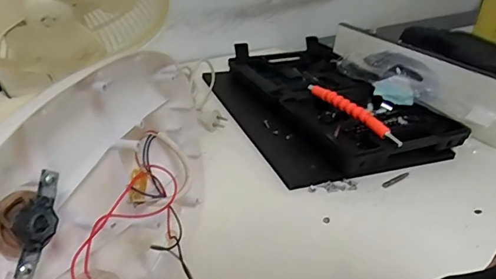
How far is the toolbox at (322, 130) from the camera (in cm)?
65.9
